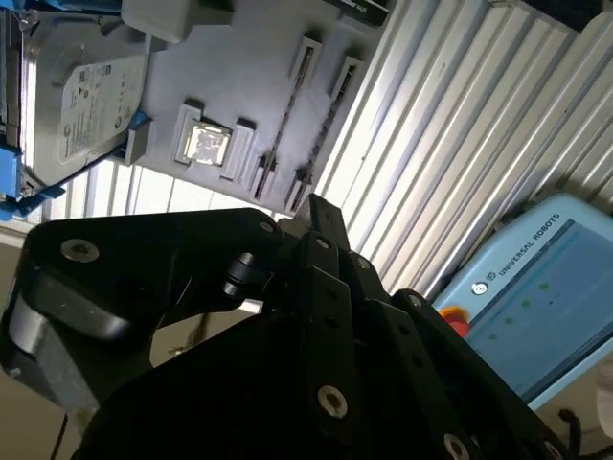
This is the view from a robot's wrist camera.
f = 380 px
How far from the grey tray seen at (240, 67) is pixel (395, 80)? Answer in centimeters. -> 13.2 centimetres
How far from pixel (292, 114) is pixel (149, 284)? Answer in centimeters. -> 28.0 centimetres
How far from pixel (429, 339) is pixel (205, 124)? Answer in centimeters. -> 28.1 centimetres
How far from pixel (374, 180) is pixel (369, 438)? Answer in centimeters. -> 32.5 centimetres
